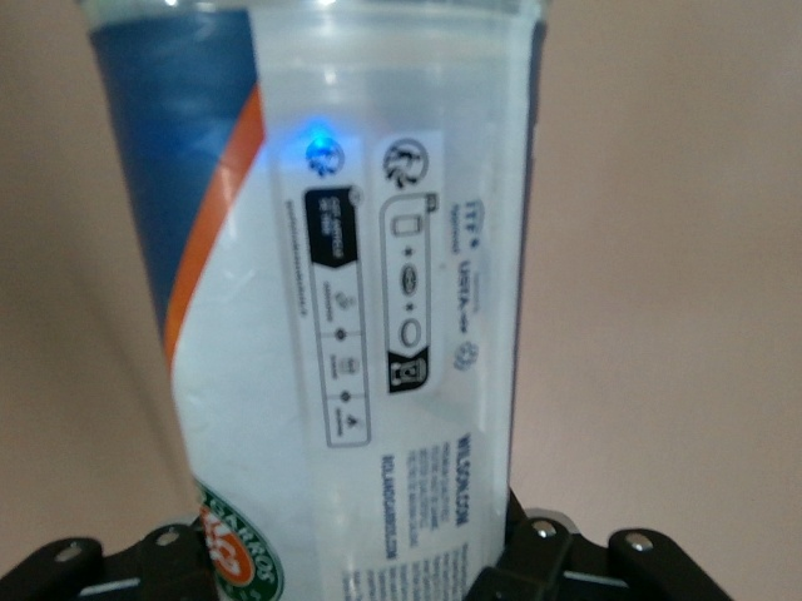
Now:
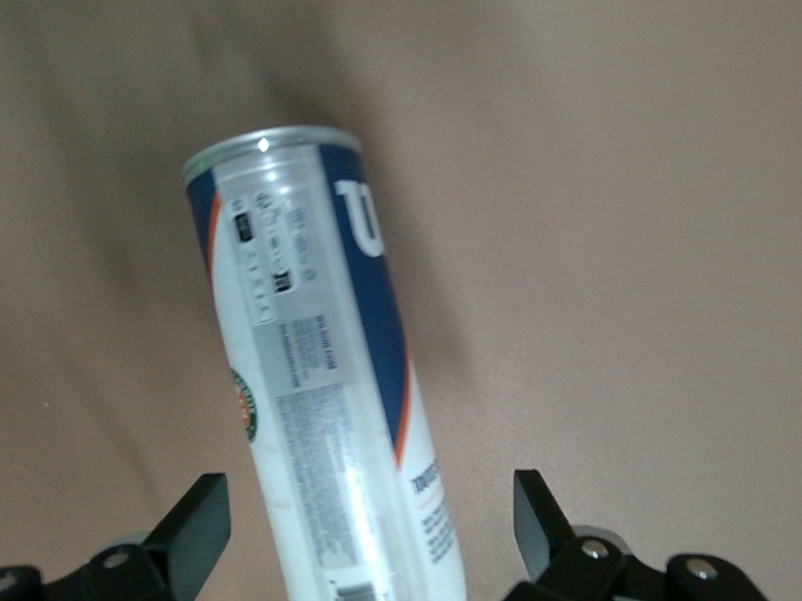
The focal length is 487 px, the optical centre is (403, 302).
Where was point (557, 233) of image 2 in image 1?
out of view
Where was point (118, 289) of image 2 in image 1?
out of view
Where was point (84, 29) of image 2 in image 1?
out of view
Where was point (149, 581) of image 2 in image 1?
on the gripper
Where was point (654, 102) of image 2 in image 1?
out of view
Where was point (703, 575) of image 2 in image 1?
on the gripper
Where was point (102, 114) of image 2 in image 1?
out of view
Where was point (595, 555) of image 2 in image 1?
on the gripper
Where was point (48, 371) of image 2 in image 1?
out of view
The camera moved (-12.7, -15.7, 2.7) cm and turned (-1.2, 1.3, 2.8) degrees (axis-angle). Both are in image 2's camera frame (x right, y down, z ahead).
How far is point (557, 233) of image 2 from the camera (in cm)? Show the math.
Same point in image 1: out of view, so can't triangulate
Estimated depth ≈ 24.6 cm
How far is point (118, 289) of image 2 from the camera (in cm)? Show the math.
Same point in image 1: out of view, so can't triangulate
Estimated depth ≈ 24.4 cm
